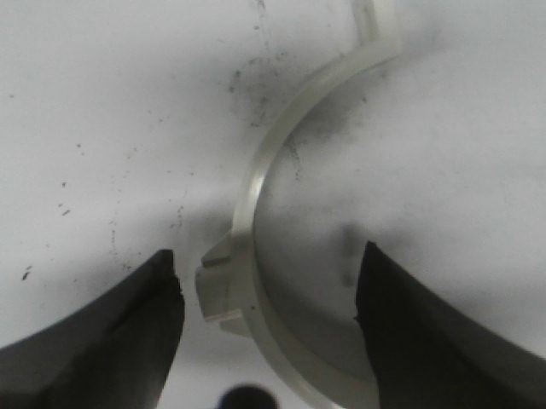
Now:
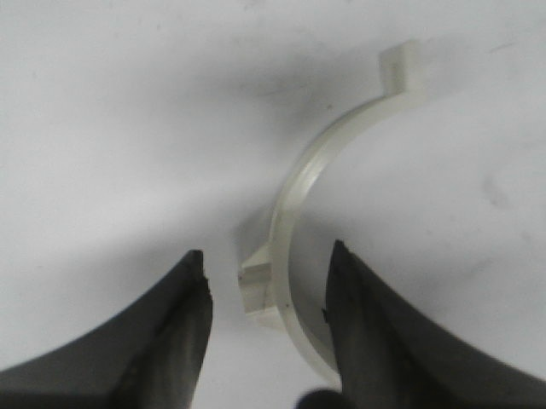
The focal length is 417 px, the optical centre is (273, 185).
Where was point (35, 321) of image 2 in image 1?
out of view
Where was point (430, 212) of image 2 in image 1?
out of view
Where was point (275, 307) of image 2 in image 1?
moved
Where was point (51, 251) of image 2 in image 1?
out of view
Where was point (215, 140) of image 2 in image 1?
out of view
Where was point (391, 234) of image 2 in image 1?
out of view
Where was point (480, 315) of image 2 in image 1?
out of view
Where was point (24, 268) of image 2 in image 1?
out of view
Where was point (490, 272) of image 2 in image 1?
out of view
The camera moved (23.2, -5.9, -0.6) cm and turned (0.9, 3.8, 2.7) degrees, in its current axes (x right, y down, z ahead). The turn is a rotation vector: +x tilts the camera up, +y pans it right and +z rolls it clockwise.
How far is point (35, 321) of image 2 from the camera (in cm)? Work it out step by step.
Same point in image 1: out of view, so can't triangulate
Estimated depth ≈ 15.6 cm
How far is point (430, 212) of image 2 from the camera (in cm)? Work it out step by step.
Same point in image 1: out of view, so can't triangulate
Estimated depth ≈ 16.1 cm
